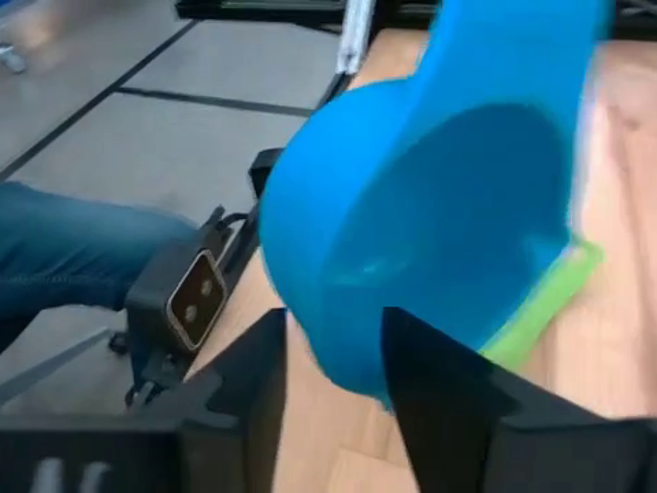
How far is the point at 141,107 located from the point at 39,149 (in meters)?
0.495

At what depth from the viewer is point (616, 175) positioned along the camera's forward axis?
1.057 feet

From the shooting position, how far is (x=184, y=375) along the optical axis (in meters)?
0.235

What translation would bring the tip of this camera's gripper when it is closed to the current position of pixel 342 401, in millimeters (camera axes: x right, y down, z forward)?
(6, 58, 112)

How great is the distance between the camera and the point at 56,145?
1.864 metres

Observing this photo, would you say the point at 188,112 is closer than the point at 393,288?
No

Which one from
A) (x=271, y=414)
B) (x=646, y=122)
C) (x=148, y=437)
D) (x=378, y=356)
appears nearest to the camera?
(x=148, y=437)

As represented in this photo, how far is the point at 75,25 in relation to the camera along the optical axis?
283.0 cm

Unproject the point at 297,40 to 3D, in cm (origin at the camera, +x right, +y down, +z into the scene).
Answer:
(-17.1, -111.8, 239.5)

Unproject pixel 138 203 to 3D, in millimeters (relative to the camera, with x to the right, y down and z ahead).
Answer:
(-699, -159, 1574)

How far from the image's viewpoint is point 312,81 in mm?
2092

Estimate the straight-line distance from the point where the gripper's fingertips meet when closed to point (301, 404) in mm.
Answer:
127

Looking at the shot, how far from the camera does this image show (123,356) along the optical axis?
1.091 metres

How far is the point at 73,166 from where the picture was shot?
5.754 ft

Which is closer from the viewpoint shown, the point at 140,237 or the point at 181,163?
the point at 140,237

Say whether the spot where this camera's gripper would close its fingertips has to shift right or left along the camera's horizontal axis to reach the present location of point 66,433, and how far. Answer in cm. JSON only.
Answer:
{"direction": "left", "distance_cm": 2.2}

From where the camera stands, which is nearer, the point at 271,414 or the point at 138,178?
the point at 271,414

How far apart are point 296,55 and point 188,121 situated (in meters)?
0.720

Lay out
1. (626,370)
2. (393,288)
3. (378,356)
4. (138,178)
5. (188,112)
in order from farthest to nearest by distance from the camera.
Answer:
(188,112) → (138,178) → (626,370) → (393,288) → (378,356)

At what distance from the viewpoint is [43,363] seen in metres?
0.994

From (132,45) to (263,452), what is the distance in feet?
9.797

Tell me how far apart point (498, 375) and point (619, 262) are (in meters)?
0.247

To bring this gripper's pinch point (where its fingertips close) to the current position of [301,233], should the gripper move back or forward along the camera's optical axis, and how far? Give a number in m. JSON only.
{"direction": "back", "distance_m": 0.021}

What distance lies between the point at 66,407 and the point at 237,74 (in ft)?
5.682

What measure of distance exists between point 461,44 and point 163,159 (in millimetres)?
1840

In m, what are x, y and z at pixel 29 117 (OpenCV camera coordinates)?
(-1.478, -0.641, 2.055)

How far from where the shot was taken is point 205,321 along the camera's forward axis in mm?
241
